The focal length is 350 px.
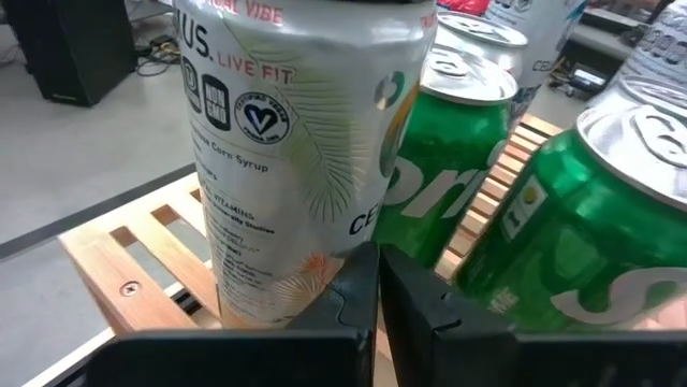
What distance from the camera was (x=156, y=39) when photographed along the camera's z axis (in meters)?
2.543

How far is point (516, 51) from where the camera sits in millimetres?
181

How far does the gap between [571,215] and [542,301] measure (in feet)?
0.115

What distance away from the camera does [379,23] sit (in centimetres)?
6.5

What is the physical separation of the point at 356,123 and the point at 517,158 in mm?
310

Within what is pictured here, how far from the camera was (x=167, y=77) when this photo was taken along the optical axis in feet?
7.314

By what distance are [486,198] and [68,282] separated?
4.563 ft

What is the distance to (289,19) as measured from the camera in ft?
0.202

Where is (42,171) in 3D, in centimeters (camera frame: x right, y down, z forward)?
(-131.0, -10.8, 147.9)

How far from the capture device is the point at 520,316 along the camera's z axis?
0.429 ft

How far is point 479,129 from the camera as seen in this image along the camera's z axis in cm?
12.0

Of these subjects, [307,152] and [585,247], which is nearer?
[307,152]

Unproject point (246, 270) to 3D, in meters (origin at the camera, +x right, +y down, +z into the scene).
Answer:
(-0.031, 0.023, 0.106)

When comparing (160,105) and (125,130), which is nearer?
(125,130)

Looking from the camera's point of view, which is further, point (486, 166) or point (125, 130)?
point (125, 130)

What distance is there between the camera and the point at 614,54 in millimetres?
862

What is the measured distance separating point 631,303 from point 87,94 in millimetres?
2316

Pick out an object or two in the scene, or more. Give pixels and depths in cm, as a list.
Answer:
- white can (295, 141): 7.4 cm
